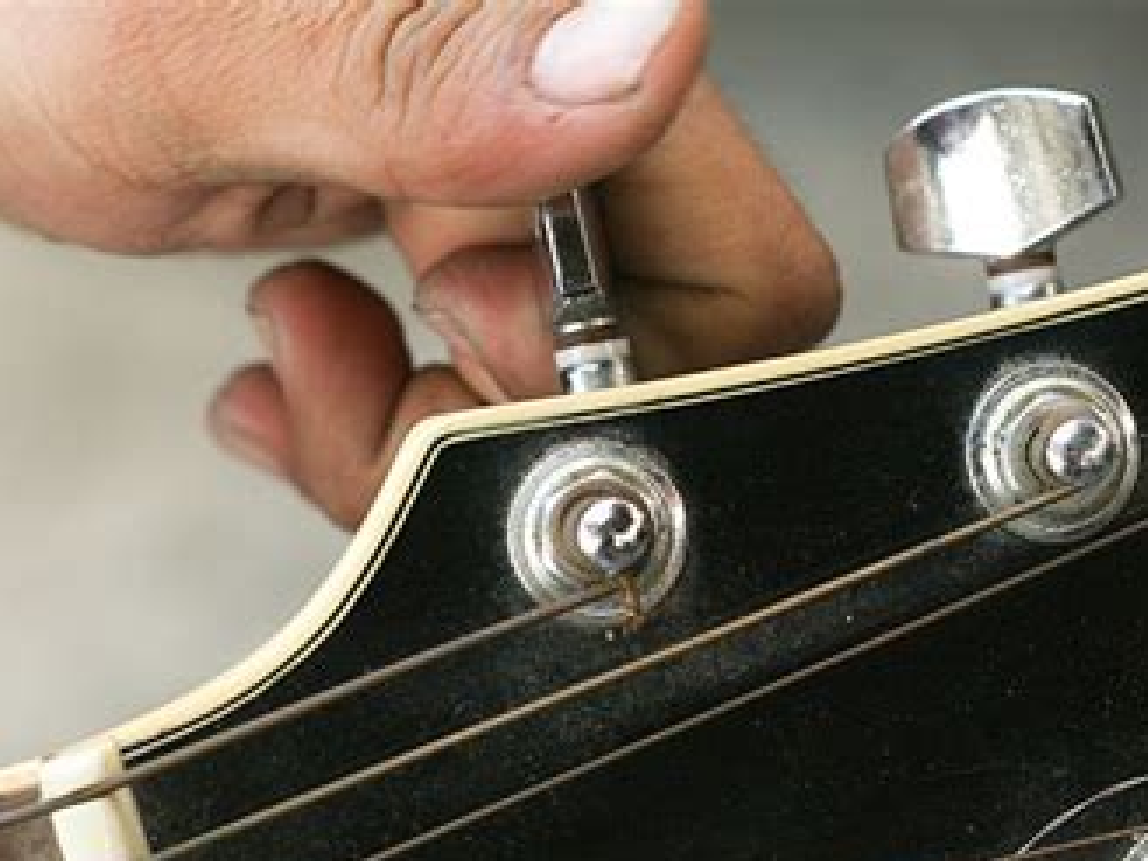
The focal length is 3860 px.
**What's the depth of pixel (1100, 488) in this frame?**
12.4 inches.

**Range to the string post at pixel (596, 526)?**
12.3 inches.

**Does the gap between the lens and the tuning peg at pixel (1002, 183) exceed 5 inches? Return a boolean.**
True

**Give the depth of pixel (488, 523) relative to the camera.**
12.3 inches.

